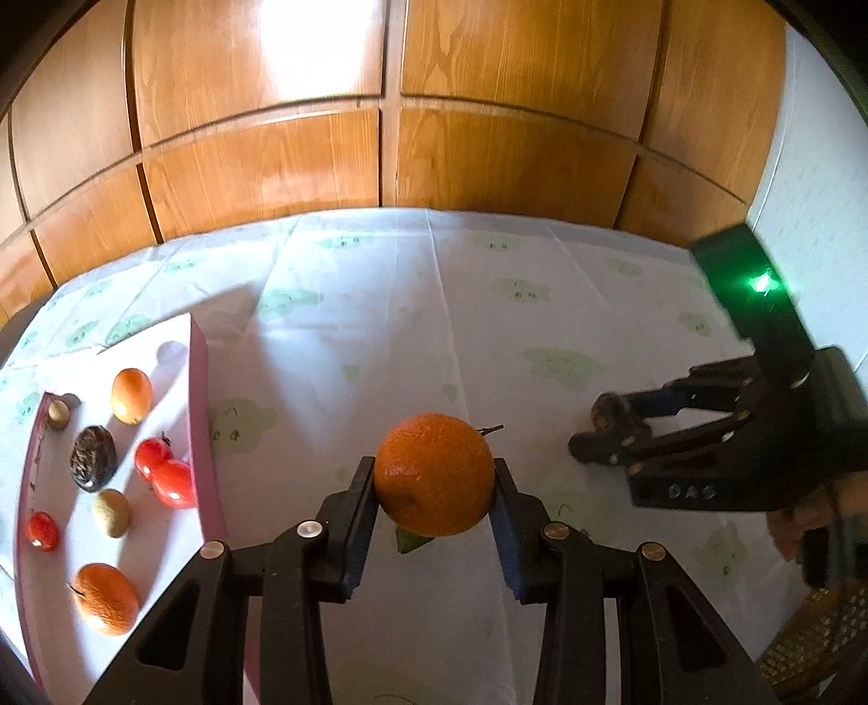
If a robot misplaced the large orange located at (435, 463) onto the red tomato located at (170, 478)'s location, which direction in the image fixes it, left or right? Answer: right
To put a marker next to the large orange located at (435, 463) on the side farthest from the red tomato located at (170, 478), should it go on the left or right of the large orange located at (435, 463) in the photo? Answer: right
